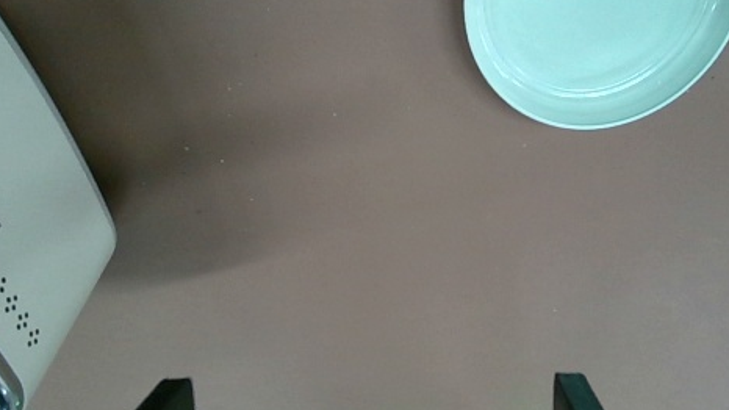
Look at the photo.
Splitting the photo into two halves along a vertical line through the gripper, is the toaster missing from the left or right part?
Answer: right
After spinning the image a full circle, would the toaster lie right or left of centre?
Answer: left
